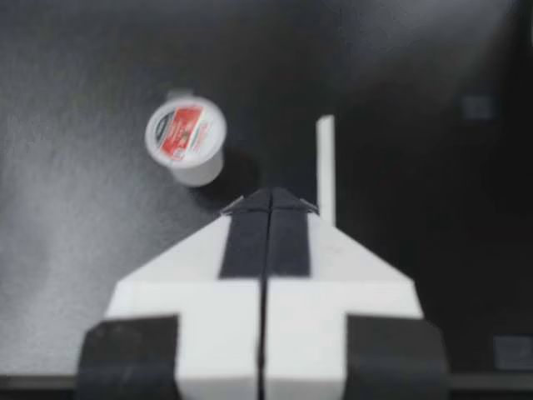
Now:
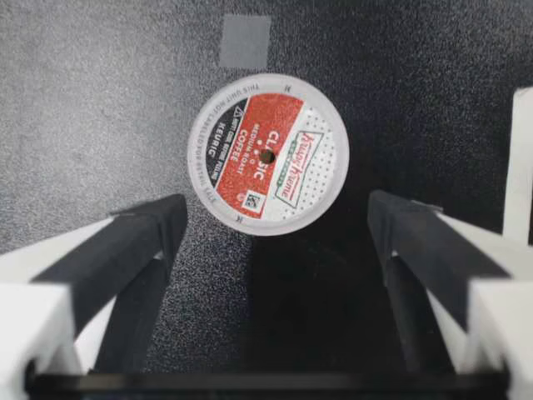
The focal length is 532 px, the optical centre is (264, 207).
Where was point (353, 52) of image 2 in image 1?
[236, 103]
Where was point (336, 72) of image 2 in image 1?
[228, 113]
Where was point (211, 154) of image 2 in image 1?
[158, 135]
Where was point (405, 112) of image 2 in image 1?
[264, 129]
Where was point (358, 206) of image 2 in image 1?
[241, 176]
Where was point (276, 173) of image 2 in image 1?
[191, 141]
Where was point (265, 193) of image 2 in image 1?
[185, 149]
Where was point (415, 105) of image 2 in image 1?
[269, 125]
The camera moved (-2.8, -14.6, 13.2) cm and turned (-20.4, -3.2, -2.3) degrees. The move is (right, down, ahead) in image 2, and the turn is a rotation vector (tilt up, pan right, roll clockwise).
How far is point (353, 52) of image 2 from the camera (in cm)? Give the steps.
Same point in image 1: (236, 103)
Lens distortion: small
With the camera's turn undone = (236, 103) rotated by (20.4, 3.2, 2.3) degrees = (273, -119)
Shift in y = -119 - 52 = -171 px
Pixels from centre = -119 - 207 = -326 px
Depth = (focal length * move down - pixels from centre * move ahead) / shift = (532 * (-14.6) - (-326) * 13.2) / (-171) = (-7767.2 - (-4303.2)) / (-171) = -3464 / (-171) = 20.3 cm
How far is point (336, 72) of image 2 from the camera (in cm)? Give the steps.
Same point in image 1: (228, 113)
Lens distortion: small
With the camera's turn undone = (228, 113) rotated by (20.4, 3.2, 2.3) degrees = (264, -106)
Shift in y = -106 - 72 = -178 px
Pixels from centre = -106 - 207 = -313 px
Depth = (focal length * move down - pixels from centre * move ahead) / shift = (532 * (-14.6) - (-313) * 13.2) / (-178) = (-7767.2 - (-4131.6)) / (-178) = -3635.6 / (-178) = 20.4 cm
